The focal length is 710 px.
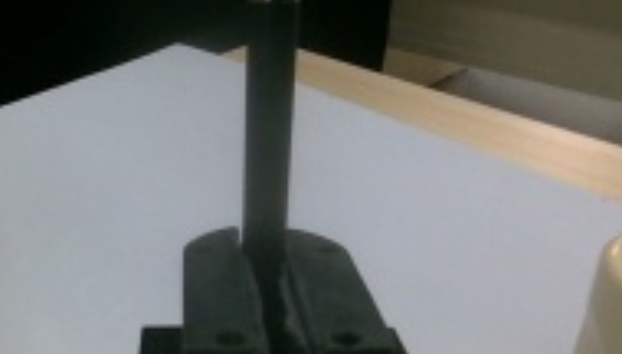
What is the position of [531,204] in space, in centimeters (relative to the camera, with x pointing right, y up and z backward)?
(11.4, -1.6, -39.5)

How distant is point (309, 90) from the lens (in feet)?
1.768

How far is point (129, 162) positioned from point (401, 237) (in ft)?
0.607

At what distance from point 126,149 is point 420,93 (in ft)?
0.799

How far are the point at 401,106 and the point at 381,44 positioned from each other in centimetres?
91.4

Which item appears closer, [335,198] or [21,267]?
[21,267]

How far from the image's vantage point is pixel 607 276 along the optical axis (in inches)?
6.58

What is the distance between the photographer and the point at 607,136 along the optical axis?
153.8cm

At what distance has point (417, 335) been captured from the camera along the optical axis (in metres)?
0.307

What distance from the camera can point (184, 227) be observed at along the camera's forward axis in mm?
382

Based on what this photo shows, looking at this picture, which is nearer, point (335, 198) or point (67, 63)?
point (335, 198)

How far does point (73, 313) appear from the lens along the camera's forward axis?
1.048ft

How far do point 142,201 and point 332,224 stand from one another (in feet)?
0.367

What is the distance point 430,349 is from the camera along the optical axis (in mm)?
298

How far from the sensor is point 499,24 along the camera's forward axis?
161.8 cm

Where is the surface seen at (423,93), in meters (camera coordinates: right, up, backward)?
(0.086, 0.064, -0.587)

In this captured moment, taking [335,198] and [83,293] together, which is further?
[335,198]
